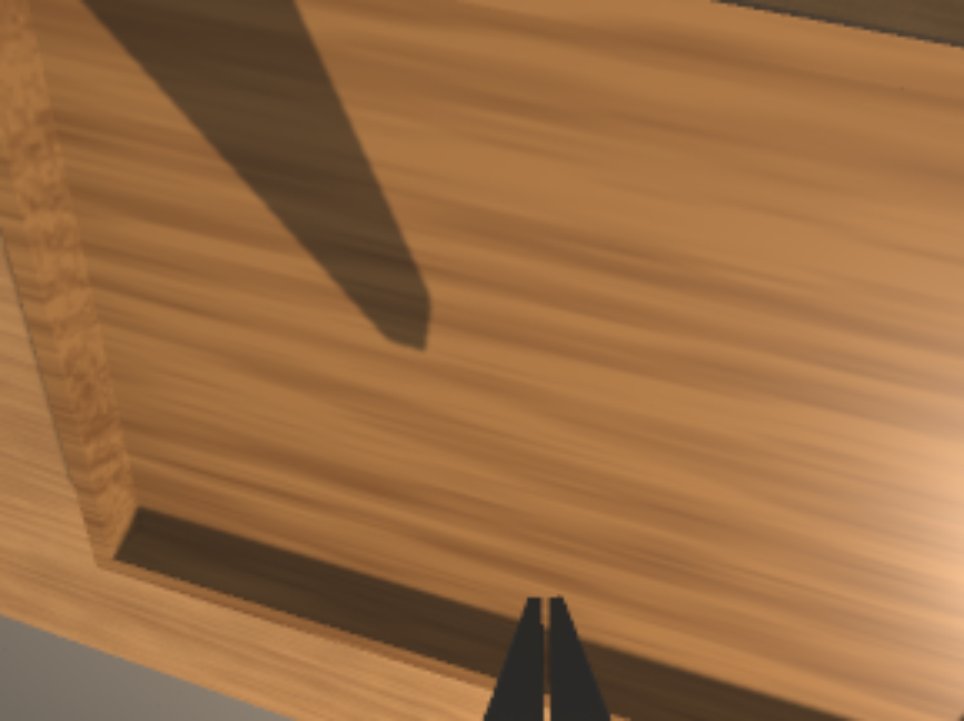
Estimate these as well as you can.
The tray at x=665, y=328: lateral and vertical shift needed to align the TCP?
2 cm to the right, then 5 cm up
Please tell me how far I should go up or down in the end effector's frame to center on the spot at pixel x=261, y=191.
8 cm up
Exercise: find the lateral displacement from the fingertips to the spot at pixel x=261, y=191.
6 cm to the left
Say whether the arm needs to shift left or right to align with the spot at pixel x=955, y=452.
Right
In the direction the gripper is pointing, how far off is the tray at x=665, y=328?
2 cm
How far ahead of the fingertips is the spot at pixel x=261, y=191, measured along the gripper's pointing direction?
3 cm
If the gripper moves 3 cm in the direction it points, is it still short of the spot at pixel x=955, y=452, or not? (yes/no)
No
